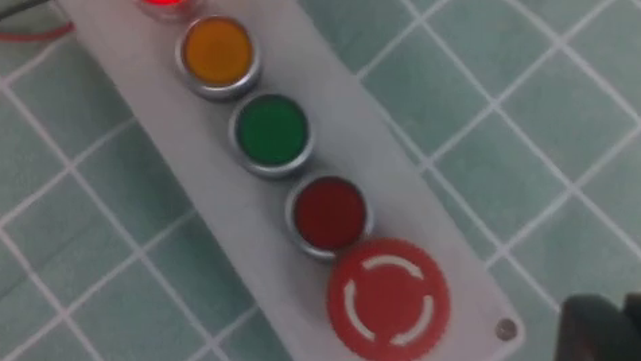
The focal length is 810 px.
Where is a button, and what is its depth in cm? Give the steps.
Location: (387, 295)
Endpoints: (327, 301), (449, 301)
Size in pixels = 449 - 327 = 122 px
Actual size ≈ 3.8 cm
Distance from the camera = focal length * actual size / size in pixels = 810 * 3.8 / 122 = 25.2 cm
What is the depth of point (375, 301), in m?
0.254
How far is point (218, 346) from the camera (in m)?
0.327
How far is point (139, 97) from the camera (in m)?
0.283
